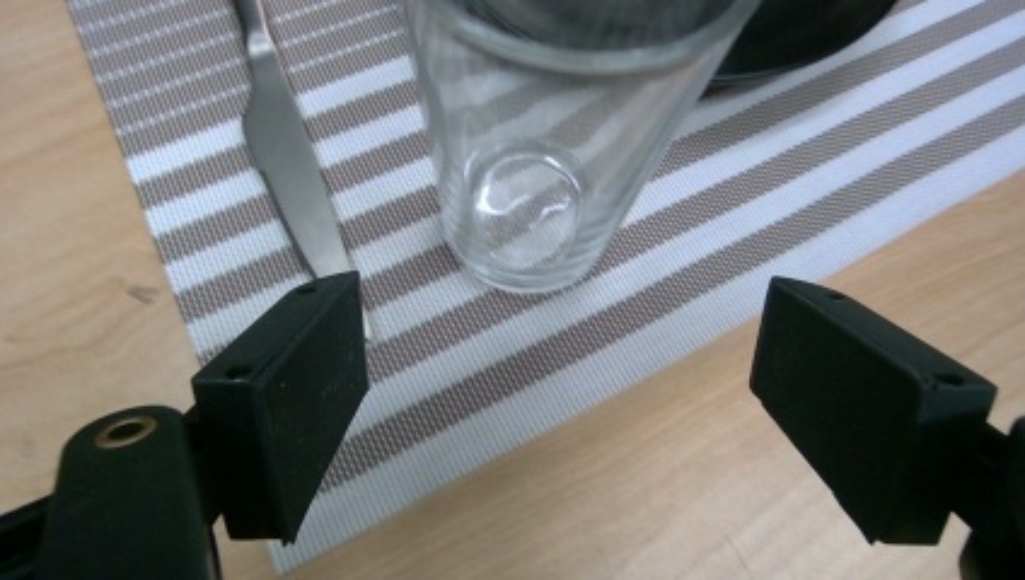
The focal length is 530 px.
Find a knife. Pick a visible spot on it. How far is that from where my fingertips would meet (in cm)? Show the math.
Where the fingertips would meet: pixel (557, 325), depth ~ 11.4 cm
Knife: pixel (279, 143), depth ~ 18.6 cm
Forward = object depth - fingertip depth = 18.6 - 11.4 = 7.2 cm
Right of the fingertips ~ -9.3 cm
Down from the fingertips ~ -6.0 cm
Straight-line distance = sqrt(forward**2 + right**2 + down**2) = sqrt(7.2**2 + (-9.3)**2 + (-6.0)**2) = 13.2 cm
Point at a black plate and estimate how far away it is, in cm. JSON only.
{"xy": [798, 30], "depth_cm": 19.3}
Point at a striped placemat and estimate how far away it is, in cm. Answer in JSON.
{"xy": [820, 158], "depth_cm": 19.9}
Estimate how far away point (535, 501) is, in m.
0.157
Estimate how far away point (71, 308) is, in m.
0.167
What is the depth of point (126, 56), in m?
0.197
